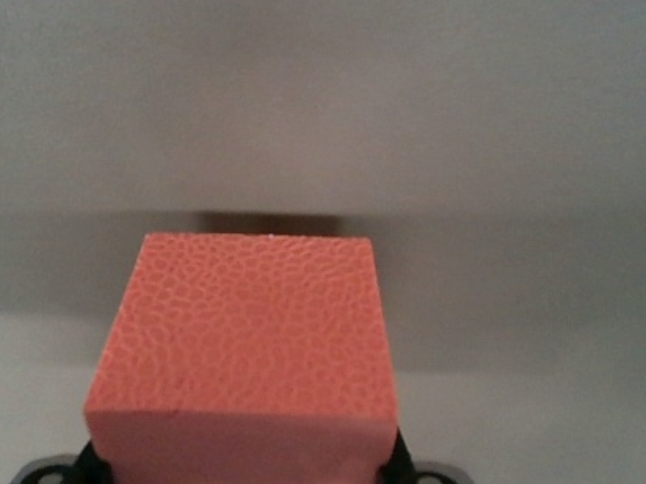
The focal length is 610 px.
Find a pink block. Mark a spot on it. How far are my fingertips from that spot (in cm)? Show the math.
Where the fingertips would meet: at (253, 444), depth ≈ 16.4 cm
Pink block: at (243, 411), depth ≈ 11.0 cm
Forward = object depth - fingertip depth = 11.0 - 16.4 = -5.4 cm
Right of the fingertips ≈ 0.2 cm
Down from the fingertips ≈ -2.7 cm
Straight-line distance = √(forward² + right² + down²) = √((-5.4)² + 0.2² + (-2.7)²) = 6.0 cm
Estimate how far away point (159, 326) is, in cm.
12.6
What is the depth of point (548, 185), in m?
0.16
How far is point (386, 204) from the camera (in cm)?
16.7
